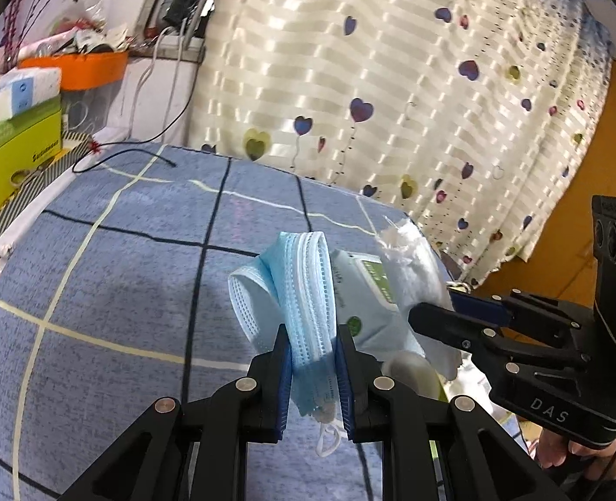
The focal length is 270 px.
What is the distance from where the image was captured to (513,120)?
2.048ft

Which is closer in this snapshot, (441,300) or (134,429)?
(134,429)

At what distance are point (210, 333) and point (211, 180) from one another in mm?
314

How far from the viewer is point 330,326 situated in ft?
0.350

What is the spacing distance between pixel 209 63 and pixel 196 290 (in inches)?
17.81

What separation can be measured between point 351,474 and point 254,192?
0.465 meters

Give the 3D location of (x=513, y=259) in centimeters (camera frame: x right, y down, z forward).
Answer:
(89.9, 2.5, 91.6)

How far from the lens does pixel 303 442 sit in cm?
19.5

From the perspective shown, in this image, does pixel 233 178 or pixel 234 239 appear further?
pixel 233 178

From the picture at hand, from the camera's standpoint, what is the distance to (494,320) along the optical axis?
0.453ft

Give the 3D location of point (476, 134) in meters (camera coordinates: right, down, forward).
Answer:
(0.549, -0.391, 0.689)

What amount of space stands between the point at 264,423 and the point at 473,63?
85.3 centimetres

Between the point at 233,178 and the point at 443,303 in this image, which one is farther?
the point at 233,178

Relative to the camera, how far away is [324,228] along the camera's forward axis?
1.600 feet

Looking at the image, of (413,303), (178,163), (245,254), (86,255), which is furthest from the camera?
(178,163)

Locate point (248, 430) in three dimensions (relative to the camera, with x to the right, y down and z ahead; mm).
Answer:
(-17, 51, 62)

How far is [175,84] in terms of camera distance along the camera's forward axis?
20.34 inches

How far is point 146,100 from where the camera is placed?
52.0cm

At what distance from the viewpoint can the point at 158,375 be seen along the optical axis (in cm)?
19.0

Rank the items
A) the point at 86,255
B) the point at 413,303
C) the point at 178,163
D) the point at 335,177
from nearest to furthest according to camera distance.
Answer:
the point at 413,303, the point at 86,255, the point at 178,163, the point at 335,177

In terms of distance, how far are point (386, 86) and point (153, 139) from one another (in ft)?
1.871

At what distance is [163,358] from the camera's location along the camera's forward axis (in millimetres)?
204
